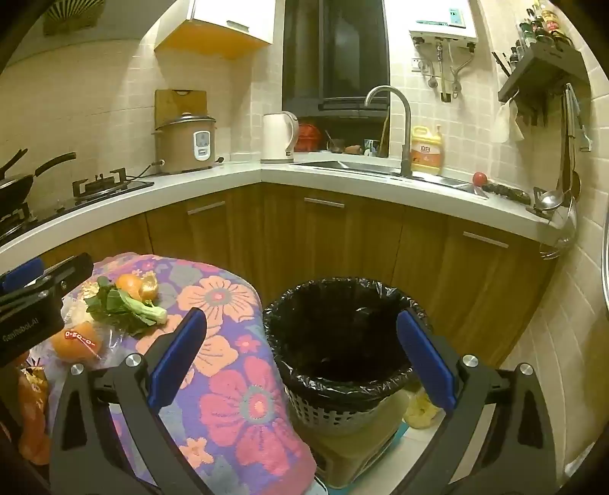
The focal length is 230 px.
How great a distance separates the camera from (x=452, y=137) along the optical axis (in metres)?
0.858

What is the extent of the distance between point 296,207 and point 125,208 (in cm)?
54.8

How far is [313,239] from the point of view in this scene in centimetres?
81.2

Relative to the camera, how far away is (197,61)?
0.911 m

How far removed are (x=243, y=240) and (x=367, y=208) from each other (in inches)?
18.44

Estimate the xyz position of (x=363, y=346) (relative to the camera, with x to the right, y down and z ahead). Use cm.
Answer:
(12.4, 20.7, 44.8)

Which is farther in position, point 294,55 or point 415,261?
point 294,55

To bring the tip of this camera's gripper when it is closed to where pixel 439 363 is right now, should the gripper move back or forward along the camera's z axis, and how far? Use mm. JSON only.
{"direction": "back", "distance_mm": 63}

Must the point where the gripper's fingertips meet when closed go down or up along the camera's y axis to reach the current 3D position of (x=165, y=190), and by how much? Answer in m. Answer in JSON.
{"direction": "up", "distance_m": 0.188}

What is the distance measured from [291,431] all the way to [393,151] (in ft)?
3.954

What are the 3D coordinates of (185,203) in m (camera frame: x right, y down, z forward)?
(-0.345, -0.128, 0.613)

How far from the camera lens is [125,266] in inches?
14.00

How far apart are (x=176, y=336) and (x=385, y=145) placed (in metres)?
1.242

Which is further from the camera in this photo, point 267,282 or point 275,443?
point 267,282

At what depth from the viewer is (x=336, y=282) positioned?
0.456m

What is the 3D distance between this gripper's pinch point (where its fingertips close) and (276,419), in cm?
11.2

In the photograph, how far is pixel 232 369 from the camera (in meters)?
0.196

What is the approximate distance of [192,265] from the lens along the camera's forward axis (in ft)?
1.208

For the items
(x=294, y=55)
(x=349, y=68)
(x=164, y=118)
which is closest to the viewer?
(x=164, y=118)

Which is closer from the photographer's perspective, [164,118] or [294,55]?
[164,118]

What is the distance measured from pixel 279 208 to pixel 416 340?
79.6 cm

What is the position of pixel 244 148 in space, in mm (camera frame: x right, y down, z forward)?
(-355, -585, 1272)

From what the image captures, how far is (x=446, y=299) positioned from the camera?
1.983ft

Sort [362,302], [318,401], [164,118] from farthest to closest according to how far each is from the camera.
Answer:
1. [164,118]
2. [362,302]
3. [318,401]

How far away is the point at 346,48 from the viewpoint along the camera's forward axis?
3.325ft

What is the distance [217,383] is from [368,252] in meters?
0.609

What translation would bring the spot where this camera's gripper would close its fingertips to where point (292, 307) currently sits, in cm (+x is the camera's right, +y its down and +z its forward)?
(-2.1, 7.4, 28.9)
